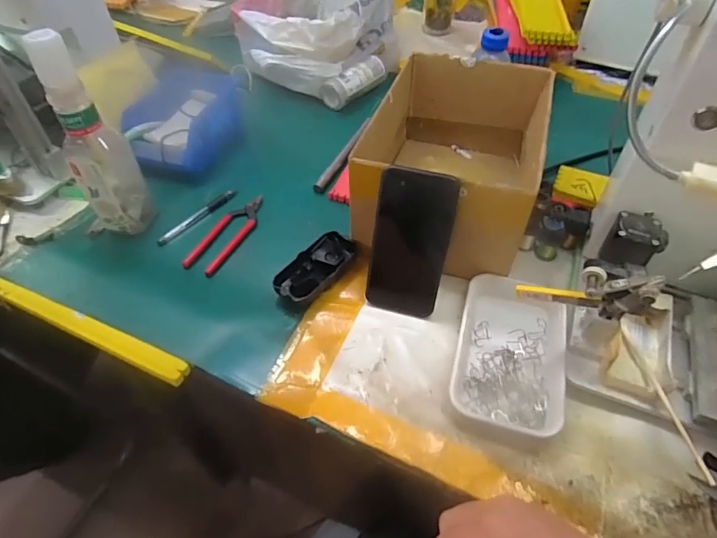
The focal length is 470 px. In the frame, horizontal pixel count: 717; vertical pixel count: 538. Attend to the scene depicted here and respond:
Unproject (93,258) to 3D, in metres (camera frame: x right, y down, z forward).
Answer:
(-0.338, -0.014, 0.603)

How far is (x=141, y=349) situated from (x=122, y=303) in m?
0.076

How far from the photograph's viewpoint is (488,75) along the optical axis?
643 millimetres

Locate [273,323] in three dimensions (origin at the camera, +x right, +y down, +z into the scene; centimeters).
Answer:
(-9.6, 6.1, 53.4)

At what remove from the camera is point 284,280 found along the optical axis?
55.3 centimetres

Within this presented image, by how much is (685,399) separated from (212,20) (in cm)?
115.9

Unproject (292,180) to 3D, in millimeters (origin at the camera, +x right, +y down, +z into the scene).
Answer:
(-98, -132, 700)

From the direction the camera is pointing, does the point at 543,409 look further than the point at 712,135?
Yes

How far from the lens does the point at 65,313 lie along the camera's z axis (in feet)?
1.753

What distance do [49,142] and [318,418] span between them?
55.2cm

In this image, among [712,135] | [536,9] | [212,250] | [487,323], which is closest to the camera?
[712,135]

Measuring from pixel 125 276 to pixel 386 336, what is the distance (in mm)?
328

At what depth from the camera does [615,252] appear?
499 millimetres

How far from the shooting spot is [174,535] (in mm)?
1181

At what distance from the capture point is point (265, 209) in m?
0.656

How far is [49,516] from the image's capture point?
122.6cm

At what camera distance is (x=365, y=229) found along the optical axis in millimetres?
533

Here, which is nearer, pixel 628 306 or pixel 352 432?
pixel 628 306

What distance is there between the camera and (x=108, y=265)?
1.947 feet

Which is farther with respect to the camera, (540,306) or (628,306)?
(540,306)

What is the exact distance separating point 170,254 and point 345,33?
1.545 feet

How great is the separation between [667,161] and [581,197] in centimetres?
20.4

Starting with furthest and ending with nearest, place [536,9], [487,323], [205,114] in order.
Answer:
[536,9]
[205,114]
[487,323]
